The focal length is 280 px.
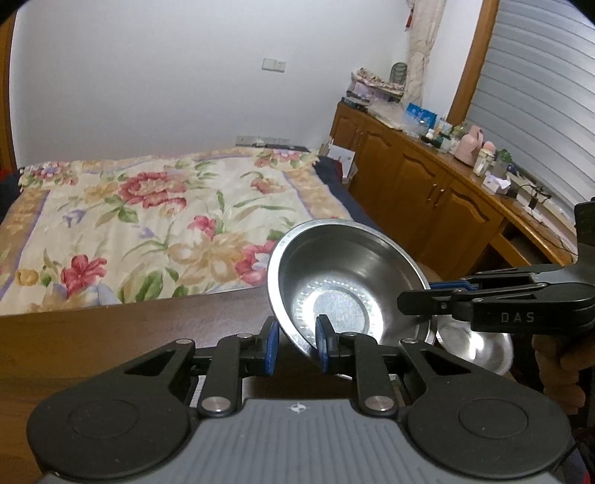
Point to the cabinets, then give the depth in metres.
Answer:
[409,178], 1.464 metres

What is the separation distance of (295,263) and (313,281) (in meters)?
0.02

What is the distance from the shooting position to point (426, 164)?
4.384 ft

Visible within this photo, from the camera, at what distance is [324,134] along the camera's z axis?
84.09 inches

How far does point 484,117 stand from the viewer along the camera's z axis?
4.353ft

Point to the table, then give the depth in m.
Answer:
(111,328), 0.215 m

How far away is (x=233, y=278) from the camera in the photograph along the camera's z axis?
67.1cm

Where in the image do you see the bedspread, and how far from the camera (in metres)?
[156,223], 0.739 metres

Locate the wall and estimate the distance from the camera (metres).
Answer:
[167,75], 1.341 metres

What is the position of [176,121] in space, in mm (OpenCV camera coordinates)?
(-835, -942, 1595)

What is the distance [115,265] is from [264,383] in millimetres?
578

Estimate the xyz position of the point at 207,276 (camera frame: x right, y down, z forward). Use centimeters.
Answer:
(-22.4, 4.3, 65.4)

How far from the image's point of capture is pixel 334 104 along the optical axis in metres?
1.96

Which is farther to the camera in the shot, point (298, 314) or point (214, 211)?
point (214, 211)

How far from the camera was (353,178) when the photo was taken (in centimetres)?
195.0

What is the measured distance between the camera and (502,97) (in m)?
1.16

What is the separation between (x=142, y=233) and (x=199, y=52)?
55.60 inches

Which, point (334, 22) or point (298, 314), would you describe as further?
point (334, 22)

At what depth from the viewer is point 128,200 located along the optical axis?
790 millimetres

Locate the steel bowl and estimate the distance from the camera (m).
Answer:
[349,282], 0.225 m

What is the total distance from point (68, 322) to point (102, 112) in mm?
1829

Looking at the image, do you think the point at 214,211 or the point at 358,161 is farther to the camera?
the point at 358,161
